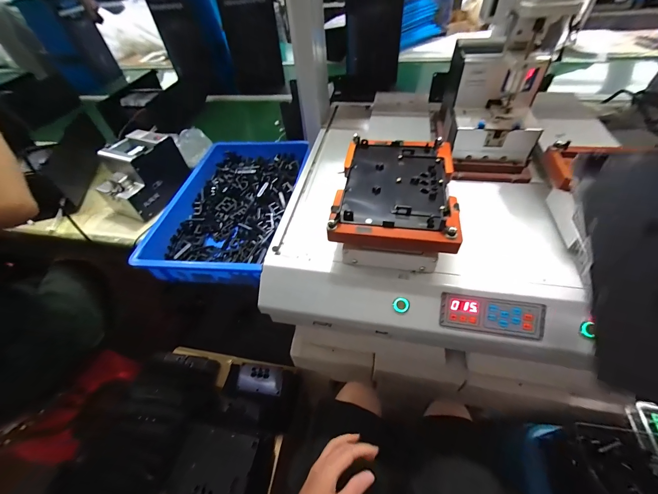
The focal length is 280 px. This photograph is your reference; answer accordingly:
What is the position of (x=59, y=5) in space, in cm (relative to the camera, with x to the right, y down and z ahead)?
(-118.4, -106.1, 122.8)

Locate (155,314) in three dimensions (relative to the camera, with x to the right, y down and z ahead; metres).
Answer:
(-0.837, 0.323, 1.346)

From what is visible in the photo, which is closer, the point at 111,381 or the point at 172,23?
the point at 111,381

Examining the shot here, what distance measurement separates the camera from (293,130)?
0.897 m

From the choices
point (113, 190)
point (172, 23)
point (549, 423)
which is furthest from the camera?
point (172, 23)

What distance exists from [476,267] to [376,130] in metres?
0.359

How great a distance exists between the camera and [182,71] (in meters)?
1.262

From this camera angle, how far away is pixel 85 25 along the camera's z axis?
128.8cm

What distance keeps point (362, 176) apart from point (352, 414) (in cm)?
58.3

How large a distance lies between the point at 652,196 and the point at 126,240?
0.918 meters

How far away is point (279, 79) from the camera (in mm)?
1315

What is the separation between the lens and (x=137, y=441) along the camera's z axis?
0.649 meters

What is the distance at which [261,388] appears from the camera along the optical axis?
0.718 meters

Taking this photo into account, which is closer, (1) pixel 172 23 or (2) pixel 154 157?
(2) pixel 154 157

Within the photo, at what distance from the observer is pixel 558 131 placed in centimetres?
51.0

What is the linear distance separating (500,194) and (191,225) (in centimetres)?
62.2

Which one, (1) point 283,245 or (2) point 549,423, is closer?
(1) point 283,245

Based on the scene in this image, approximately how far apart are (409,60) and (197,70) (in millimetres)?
992

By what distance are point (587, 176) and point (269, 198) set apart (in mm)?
563

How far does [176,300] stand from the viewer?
1382mm

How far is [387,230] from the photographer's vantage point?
338mm

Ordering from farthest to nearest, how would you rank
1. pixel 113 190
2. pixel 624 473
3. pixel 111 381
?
pixel 111 381 > pixel 113 190 > pixel 624 473

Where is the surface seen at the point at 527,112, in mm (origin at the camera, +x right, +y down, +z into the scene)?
(330, -224, 464)
